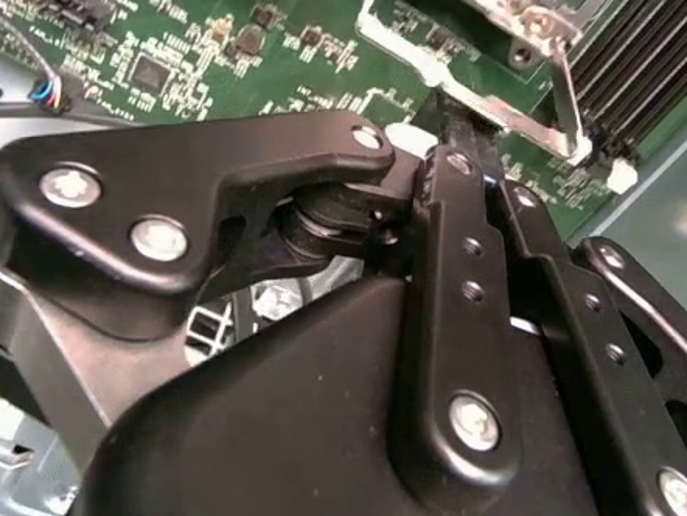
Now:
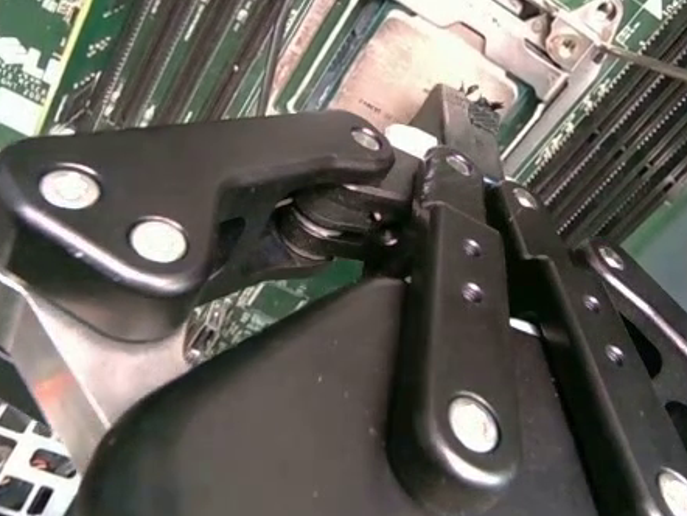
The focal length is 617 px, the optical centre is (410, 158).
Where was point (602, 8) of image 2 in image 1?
out of view
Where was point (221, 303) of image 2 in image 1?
hidden
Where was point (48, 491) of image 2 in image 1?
hidden
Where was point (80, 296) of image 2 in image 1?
on the gripper
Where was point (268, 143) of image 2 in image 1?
on the gripper
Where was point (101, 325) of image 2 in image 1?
on the gripper
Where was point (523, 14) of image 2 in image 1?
out of view
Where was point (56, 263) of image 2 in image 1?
on the gripper
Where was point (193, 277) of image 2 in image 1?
on the gripper
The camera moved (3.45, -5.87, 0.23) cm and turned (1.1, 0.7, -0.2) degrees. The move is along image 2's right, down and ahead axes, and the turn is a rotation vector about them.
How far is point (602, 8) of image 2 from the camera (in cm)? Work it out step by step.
Same point in image 1: out of view, so can't triangulate
Estimated depth ≈ 16.2 cm
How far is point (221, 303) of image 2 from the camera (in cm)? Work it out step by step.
Same point in image 1: hidden, so can't triangulate
Estimated depth ≈ 21.0 cm
